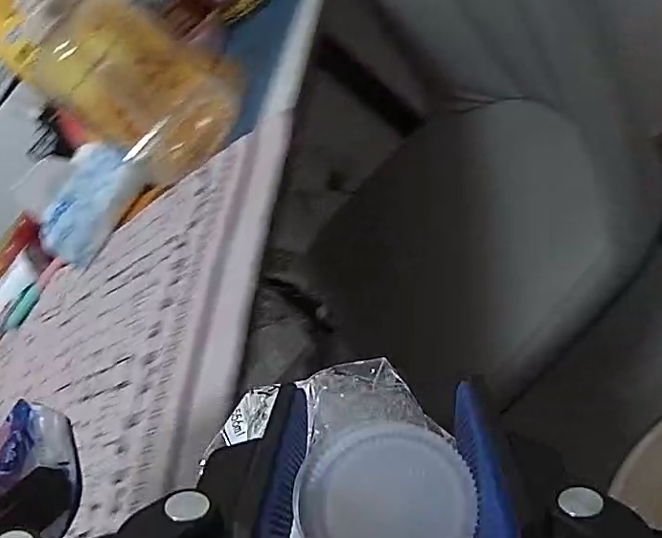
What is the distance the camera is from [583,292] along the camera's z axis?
0.538 meters

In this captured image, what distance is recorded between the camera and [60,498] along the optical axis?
0.188 metres

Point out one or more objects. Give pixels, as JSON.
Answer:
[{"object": "crushed clear plastic bottle", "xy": [368, 486]}]

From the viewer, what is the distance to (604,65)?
16.18 inches

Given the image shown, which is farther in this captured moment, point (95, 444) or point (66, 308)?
point (66, 308)

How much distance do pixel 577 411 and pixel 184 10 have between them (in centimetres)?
88.2

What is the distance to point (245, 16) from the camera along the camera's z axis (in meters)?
0.739

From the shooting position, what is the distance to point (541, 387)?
38.50 inches

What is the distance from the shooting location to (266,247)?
36.7 cm

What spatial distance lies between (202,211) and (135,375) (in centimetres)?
14.0

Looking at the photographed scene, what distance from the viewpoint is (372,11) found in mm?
784

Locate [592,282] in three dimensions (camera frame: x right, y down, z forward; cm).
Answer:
(25.5, 1.5, 53.7)

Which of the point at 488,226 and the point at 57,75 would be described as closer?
the point at 57,75

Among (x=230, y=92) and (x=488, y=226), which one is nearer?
(x=230, y=92)

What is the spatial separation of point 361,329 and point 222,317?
389mm

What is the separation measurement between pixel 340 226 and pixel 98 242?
0.386 metres

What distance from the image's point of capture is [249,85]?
563 millimetres

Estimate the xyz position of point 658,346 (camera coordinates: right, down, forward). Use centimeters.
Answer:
(53.7, 13.3, 86.0)
